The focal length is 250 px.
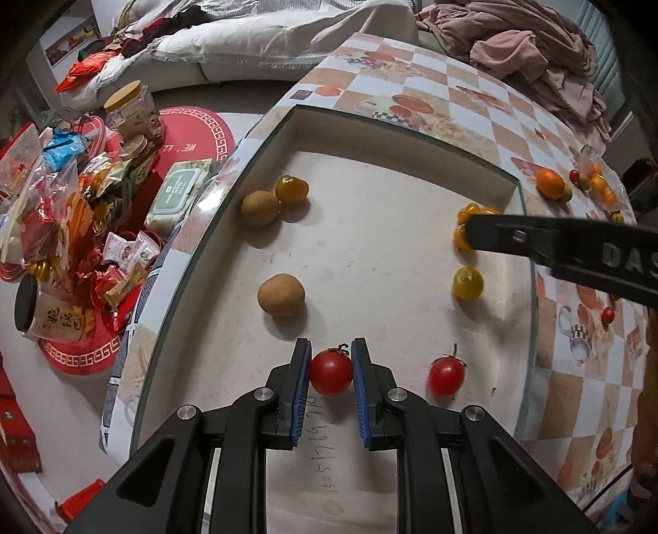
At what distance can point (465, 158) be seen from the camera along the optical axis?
0.575ft

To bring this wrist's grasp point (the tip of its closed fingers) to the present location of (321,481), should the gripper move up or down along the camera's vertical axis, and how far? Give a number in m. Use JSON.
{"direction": "down", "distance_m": 0.082}

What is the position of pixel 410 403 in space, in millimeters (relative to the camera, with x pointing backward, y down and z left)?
(-71, 39, -25)

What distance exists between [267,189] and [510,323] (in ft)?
0.68

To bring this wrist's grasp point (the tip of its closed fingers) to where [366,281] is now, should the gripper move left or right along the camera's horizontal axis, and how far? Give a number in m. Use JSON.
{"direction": "right", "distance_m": 0.022}

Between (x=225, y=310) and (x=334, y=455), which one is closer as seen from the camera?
(x=334, y=455)

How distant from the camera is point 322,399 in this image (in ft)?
0.43

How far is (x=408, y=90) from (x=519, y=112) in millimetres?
246

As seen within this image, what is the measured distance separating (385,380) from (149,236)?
1.354ft

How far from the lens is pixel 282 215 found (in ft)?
0.57

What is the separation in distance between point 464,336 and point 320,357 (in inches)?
3.85

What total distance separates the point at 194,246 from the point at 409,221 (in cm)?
16.1

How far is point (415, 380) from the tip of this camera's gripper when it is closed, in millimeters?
57

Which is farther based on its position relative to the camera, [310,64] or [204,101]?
[204,101]

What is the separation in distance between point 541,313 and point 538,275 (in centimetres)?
3.6

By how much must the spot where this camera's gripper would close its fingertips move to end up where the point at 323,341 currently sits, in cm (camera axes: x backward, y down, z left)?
(-1.4, 0.0, 0.5)

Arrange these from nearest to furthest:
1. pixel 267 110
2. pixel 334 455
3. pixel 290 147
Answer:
pixel 334 455 → pixel 290 147 → pixel 267 110

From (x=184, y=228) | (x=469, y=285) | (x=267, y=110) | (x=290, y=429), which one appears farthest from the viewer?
(x=267, y=110)

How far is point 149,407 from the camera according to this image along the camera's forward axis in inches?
3.96

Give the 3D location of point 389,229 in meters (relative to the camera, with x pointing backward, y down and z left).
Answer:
(-0.174, -0.036, -0.041)

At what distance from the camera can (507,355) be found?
0.14m

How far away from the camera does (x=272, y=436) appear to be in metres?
0.06

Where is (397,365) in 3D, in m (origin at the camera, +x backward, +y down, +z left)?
(-0.141, 0.050, -0.039)

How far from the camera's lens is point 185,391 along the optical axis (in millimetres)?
128

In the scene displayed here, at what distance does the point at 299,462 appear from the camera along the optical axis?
4.63 inches

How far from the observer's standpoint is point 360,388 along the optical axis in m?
0.09
